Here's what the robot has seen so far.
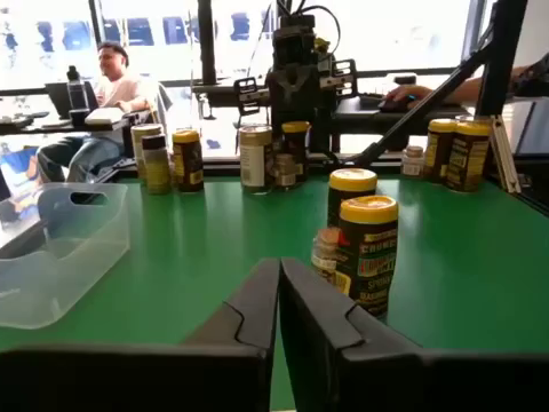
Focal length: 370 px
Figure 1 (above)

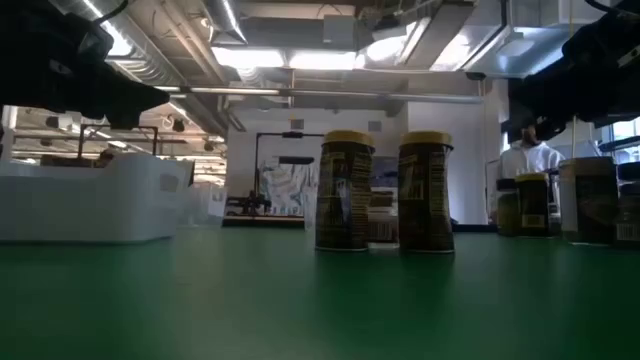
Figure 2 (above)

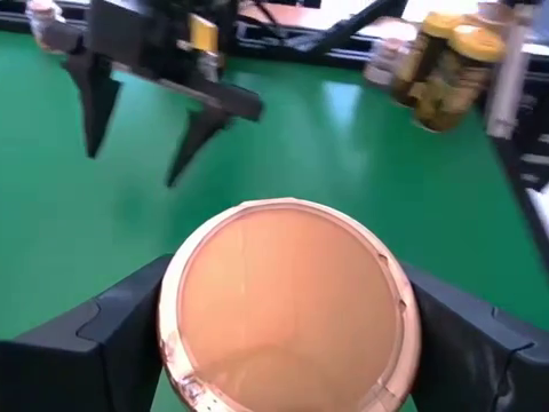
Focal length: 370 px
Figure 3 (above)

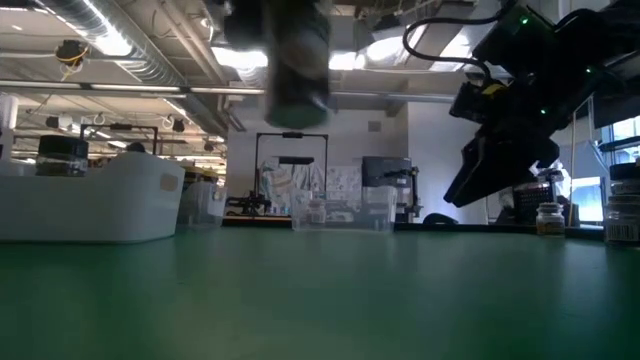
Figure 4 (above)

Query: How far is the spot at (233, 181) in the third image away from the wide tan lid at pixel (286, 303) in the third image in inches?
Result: roughly 12 in
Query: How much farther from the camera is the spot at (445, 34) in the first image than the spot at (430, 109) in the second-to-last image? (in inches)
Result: 106 in
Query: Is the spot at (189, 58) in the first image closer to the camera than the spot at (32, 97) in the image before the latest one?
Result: nope
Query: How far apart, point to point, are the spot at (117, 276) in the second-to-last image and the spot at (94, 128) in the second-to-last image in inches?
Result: roughly 5 in
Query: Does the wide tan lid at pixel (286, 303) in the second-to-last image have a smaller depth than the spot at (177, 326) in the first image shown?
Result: yep
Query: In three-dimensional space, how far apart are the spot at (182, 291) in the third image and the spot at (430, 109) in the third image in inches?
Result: roughly 18 in
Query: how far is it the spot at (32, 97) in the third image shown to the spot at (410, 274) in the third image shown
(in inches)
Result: roughly 19 in
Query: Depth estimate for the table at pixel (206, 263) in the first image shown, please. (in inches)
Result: roughly 17 in
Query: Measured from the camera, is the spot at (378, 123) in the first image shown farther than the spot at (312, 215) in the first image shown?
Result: yep
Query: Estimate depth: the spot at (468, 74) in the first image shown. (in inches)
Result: roughly 27 in
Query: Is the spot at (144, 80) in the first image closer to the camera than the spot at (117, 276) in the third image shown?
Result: nope
